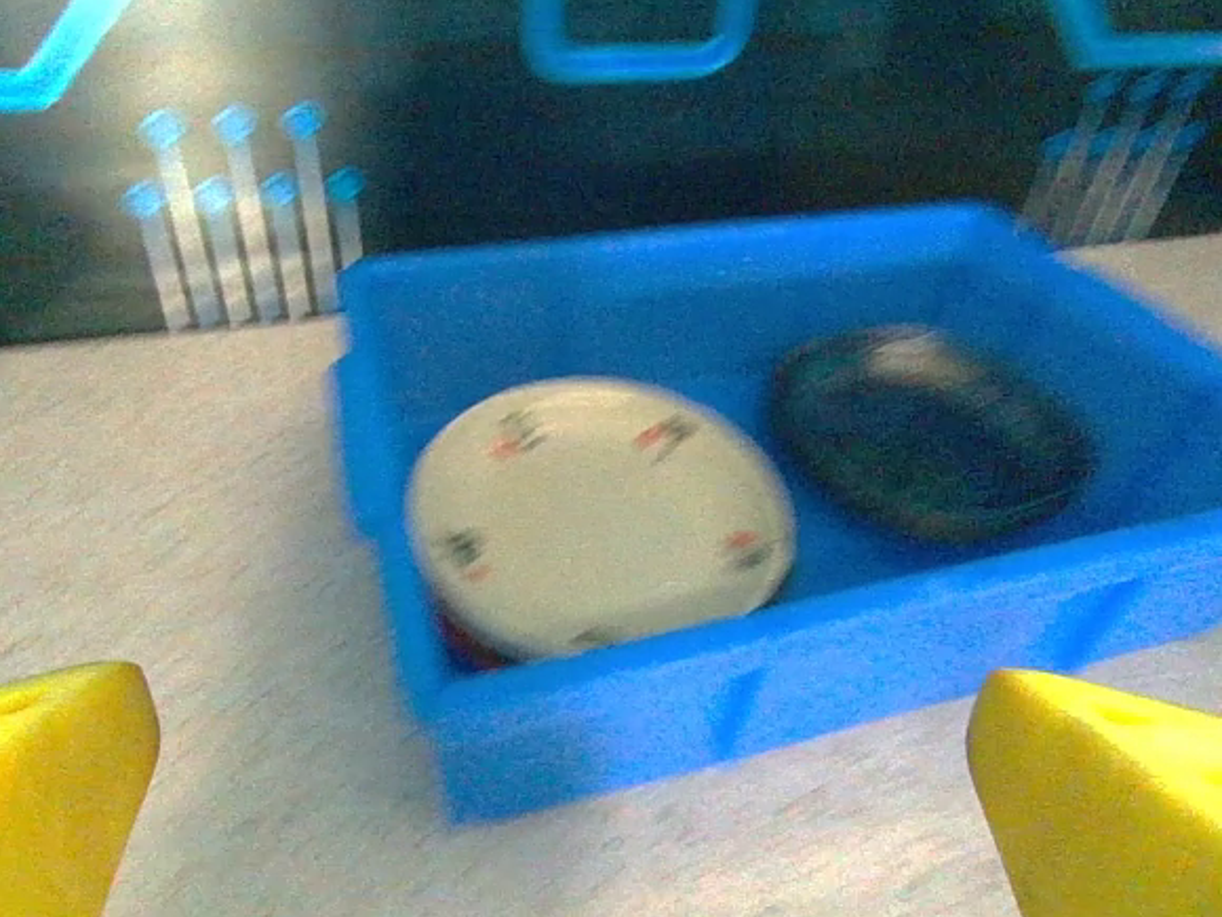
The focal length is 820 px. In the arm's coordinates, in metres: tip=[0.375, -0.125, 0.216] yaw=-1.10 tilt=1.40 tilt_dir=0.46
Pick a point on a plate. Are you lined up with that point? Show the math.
Plate: pixel (586, 513)
Going straight down, the gripper lands: below the picture
Gap right in the picture ≈ 0.019 m
Gap up in the picture ≈ 0.203 m
Picture right, in the arm's axes = (cos(yaw), sin(yaw)) = (cos(-1.10), sin(-1.10)) = (0.454, -0.891)
Picture up, in the arm's axes = (-sin(yaw), cos(yaw)) = (0.891, 0.454)
Move = gap right * picture right + gap up * picture up = 0.019 * (0.454, -0.891) + 0.203 * (0.891, 0.454) = (0.189, 0.075) m
Target = tip + move = (0.375, -0.125) + (0.189, 0.075) = (0.564, -0.050) m
Distance to move = sqrt(0.189^2 + 0.075^2) = 0.203 m
Lined up (within 0.02 m)? 0.203 >= 0.02, so no
